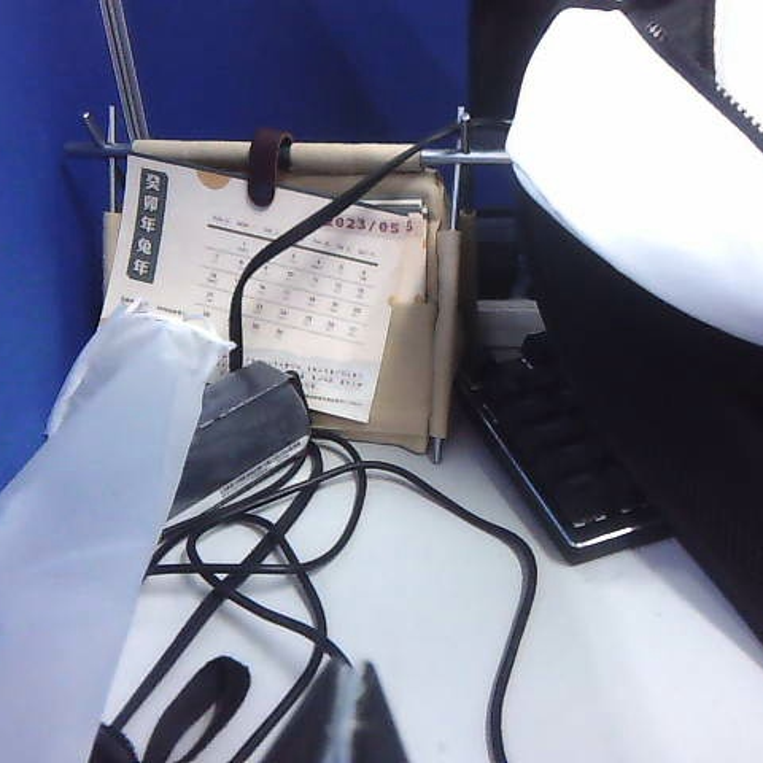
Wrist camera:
Q: lateral offset of the desk calendar at pixel <282, 286> from the end effector's fingertips. Use a full sentence.
Answer:
I need to move sideways to line up with the desk calendar at pixel <282, 286>, and the move is 70 millimetres left.
how far left or right do the fingers have to go to be in line with the keyboard at pixel <558, 447>
Use a full sentence.
Answer:
Compared with the fingertips, the keyboard at pixel <558, 447> sits off to the side by 75 millimetres right.
How far in the gripper's pointing direction does the desk calendar at pixel <282, 286> lie beyond the fingertips? Use a full sentence.
Answer:
The remaining forward travel before the fingers are even with the desk calendar at pixel <282, 286> is 309 millimetres.
Would the gripper still be short of the keyboard at pixel <558, 447> after advancing 600 millimetres in the direction it points?
Answer:
No.
